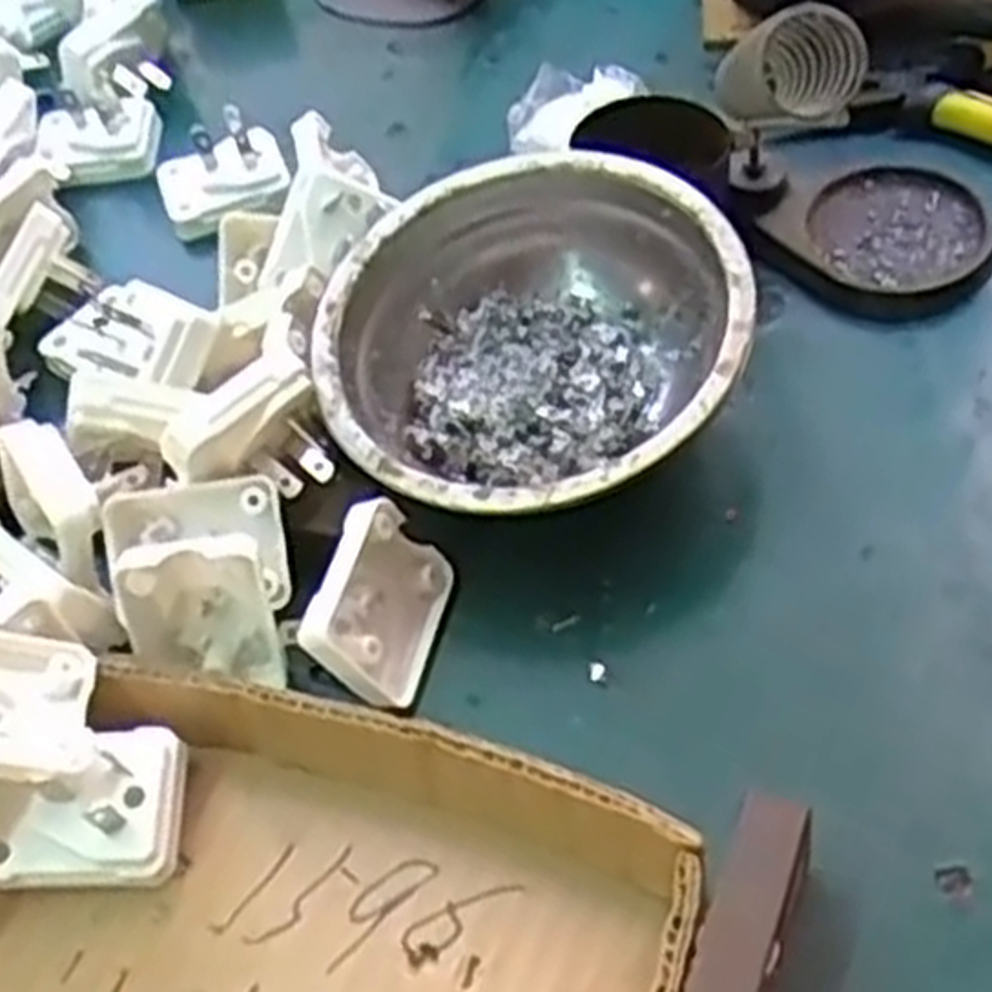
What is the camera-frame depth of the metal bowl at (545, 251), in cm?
39.7
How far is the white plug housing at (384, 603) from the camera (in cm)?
36.1
